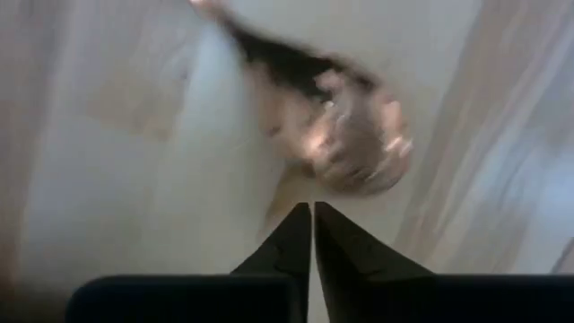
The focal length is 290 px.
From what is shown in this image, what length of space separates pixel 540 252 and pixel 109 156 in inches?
7.97

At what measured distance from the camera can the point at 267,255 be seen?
0.065 m

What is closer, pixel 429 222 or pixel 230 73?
pixel 230 73

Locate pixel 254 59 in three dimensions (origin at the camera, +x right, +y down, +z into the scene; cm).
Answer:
(-1.3, -4.0, 11.0)

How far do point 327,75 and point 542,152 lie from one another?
0.347ft

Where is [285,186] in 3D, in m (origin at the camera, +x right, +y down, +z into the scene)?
(-0.001, 0.009, 0.122)

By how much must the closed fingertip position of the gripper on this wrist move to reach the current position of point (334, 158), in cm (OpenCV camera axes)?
(0.8, -2.1, 0.3)

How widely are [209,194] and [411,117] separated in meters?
0.090

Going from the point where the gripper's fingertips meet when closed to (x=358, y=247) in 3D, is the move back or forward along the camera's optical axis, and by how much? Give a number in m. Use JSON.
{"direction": "back", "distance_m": 0.040}

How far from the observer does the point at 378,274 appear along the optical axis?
0.057 metres

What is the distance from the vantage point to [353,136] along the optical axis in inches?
4.40

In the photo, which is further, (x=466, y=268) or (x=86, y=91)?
(x=466, y=268)

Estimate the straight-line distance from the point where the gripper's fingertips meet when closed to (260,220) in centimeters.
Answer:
2.8

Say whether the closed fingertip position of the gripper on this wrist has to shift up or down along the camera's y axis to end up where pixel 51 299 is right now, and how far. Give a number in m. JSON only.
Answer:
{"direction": "down", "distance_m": 0.040}

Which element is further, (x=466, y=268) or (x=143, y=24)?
(x=466, y=268)

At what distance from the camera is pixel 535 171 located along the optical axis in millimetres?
132

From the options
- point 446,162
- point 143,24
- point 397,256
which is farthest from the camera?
point 446,162

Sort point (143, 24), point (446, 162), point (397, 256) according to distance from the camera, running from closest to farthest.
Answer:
point (397, 256), point (143, 24), point (446, 162)

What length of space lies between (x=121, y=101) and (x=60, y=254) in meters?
0.071

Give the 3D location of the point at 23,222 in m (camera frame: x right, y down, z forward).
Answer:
(-0.108, 0.024, 0.117)

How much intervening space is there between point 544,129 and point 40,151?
0.211 metres

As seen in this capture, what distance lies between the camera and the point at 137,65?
0.352 feet

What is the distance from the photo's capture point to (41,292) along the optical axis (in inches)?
4.90

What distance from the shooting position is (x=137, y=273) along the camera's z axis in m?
0.126

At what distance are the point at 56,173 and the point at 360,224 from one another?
0.128 metres

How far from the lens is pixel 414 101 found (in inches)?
4.70

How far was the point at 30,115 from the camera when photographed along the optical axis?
0.355 ft
